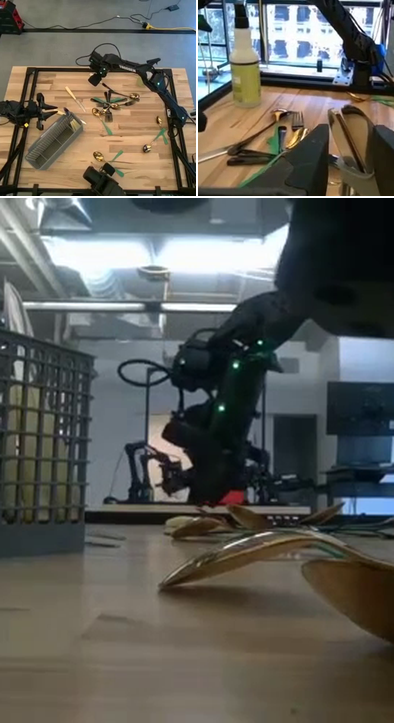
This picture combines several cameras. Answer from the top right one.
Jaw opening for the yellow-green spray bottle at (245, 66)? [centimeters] Close to 6.4 cm.
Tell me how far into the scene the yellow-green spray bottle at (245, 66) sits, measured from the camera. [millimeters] Approximately 639 mm.
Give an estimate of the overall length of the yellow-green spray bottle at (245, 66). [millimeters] Around 250 mm, longest side.
